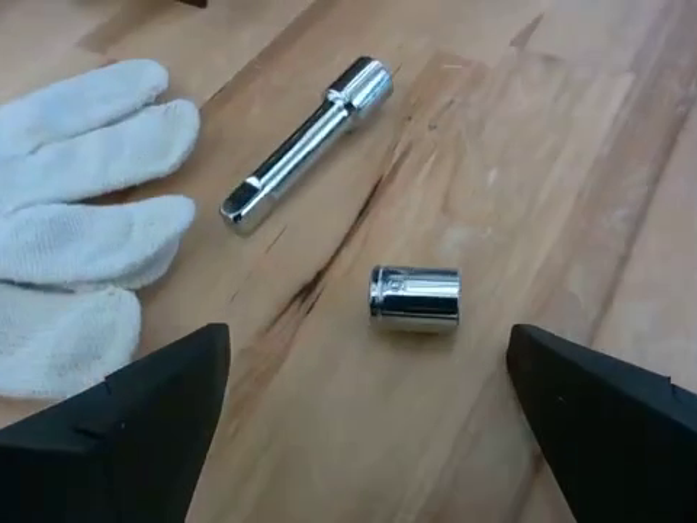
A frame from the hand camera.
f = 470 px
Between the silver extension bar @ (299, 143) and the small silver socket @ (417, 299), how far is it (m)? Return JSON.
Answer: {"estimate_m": 0.065}
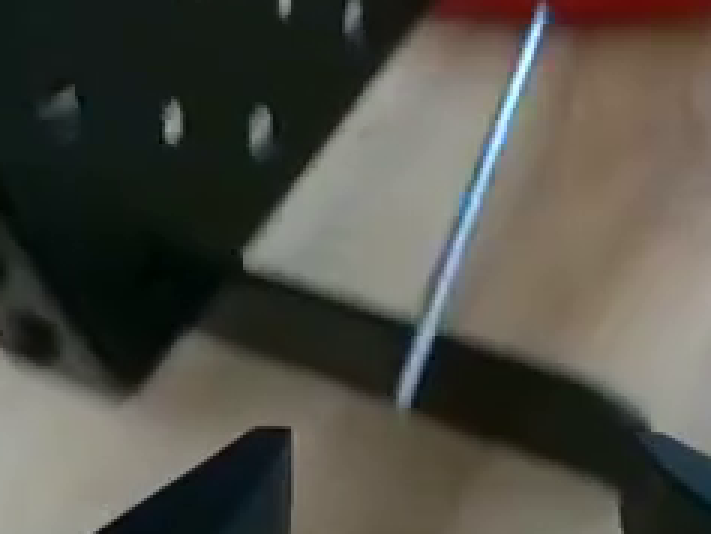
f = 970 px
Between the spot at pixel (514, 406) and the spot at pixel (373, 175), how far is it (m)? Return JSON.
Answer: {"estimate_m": 0.062}
